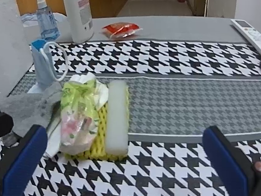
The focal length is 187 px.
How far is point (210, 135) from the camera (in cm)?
9.6
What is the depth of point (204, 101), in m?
0.231
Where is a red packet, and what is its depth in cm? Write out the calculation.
Pixel: (121, 28)
Endpoints: (104, 34), (139, 26)
Size in the image = √((139 - 104)² + (34 - 26)²) = 36 px
Actual size ≈ 8.3 cm
Depth = focal length · actual size / size in the image = 187 · 8.3 / 36 = 43.1 cm
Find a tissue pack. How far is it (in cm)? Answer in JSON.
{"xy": [79, 115], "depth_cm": 17.2}
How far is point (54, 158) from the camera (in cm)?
18.0
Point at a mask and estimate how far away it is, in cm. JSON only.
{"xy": [42, 63], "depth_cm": 23.4}
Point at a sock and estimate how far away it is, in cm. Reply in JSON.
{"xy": [27, 109], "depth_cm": 21.5}
